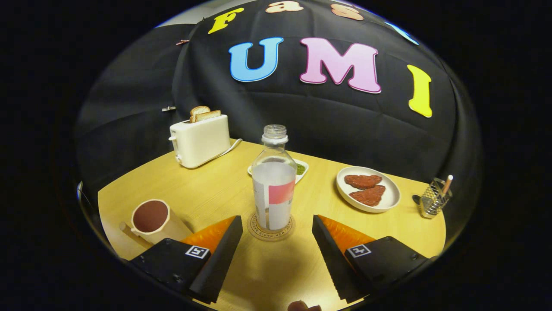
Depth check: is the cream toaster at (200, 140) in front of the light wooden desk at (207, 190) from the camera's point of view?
No

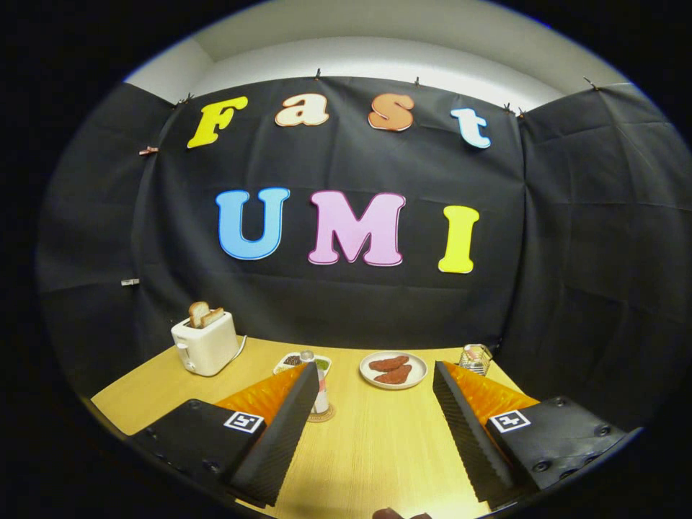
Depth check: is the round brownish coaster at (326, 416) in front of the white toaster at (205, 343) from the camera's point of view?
Yes

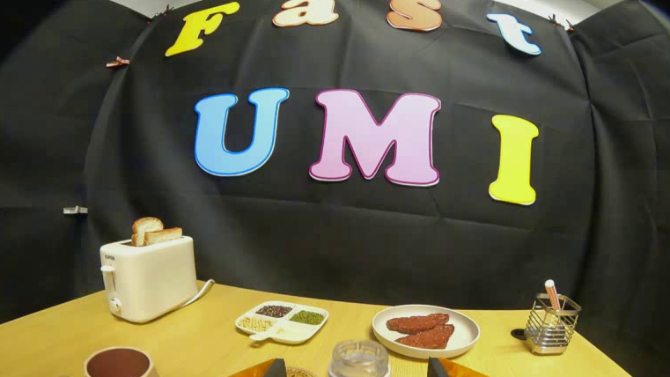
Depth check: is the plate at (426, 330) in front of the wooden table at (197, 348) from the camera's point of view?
No

